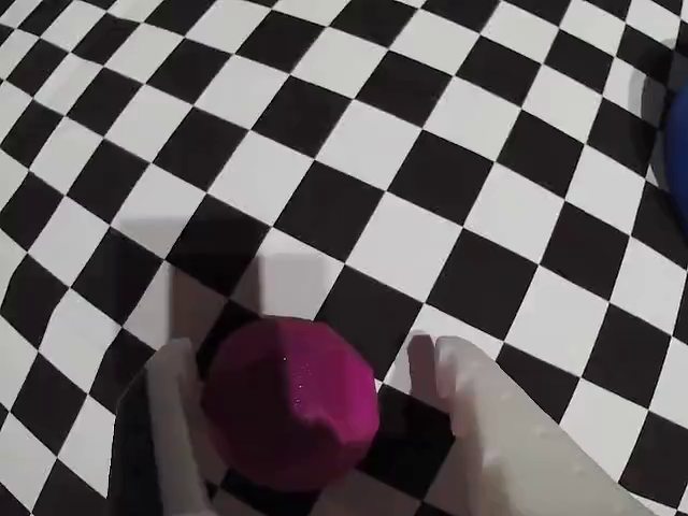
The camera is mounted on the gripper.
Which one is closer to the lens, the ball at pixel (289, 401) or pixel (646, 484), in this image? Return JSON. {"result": "ball at pixel (289, 401)"}
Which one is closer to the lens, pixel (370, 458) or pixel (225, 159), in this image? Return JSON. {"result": "pixel (370, 458)"}
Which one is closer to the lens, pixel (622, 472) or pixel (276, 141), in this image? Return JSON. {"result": "pixel (622, 472)"}
